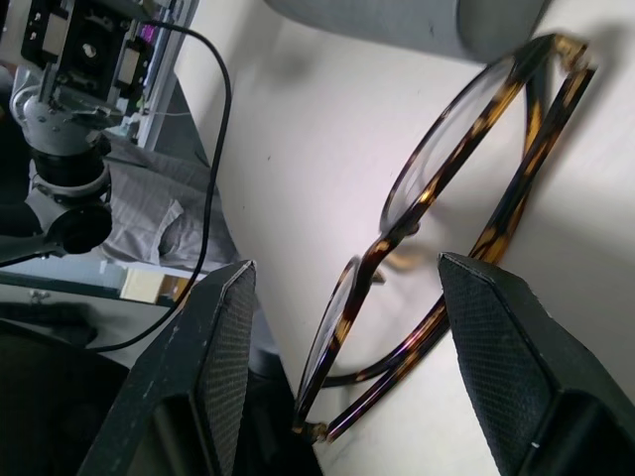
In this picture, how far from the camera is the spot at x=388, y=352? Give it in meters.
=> 0.134 meters
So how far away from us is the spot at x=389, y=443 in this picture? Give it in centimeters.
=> 12.7 centimeters
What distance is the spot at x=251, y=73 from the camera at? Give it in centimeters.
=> 30.5 centimeters
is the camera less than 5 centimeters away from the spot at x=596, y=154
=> no
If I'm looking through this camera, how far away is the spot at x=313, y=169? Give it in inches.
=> 7.9 inches
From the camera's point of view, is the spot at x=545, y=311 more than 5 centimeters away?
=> yes
